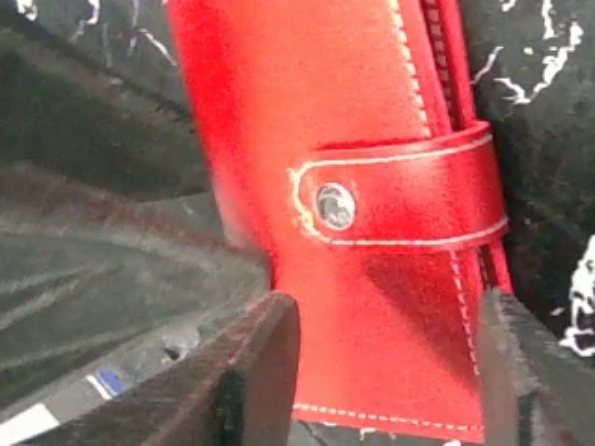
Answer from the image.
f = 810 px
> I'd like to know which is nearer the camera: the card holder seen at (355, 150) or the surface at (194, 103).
card holder seen at (355, 150)
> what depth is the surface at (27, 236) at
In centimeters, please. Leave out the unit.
15.4
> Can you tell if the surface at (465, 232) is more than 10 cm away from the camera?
Yes.
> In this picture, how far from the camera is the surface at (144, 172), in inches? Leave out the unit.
8.0
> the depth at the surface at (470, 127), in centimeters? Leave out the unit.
14.9
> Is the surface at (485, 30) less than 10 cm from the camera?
No.
